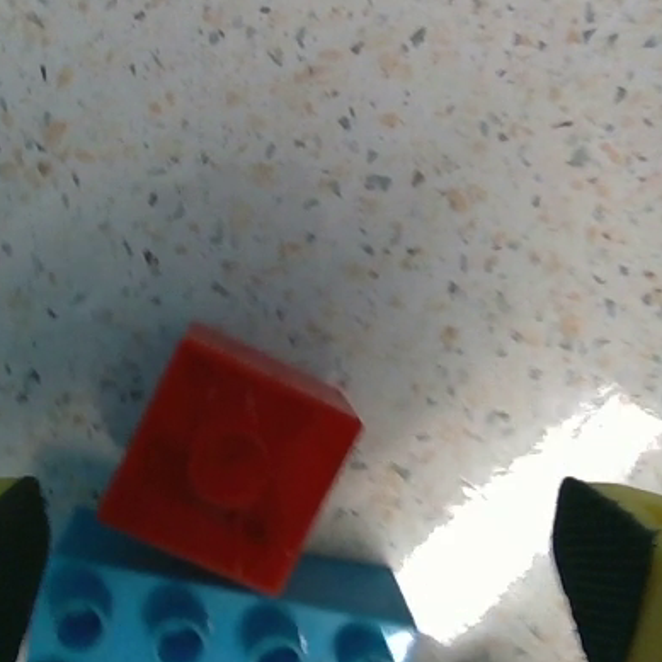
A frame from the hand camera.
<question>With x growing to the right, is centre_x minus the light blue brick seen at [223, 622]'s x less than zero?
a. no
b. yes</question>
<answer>a.</answer>
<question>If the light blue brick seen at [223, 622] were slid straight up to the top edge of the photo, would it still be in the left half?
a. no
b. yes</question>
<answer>b.</answer>
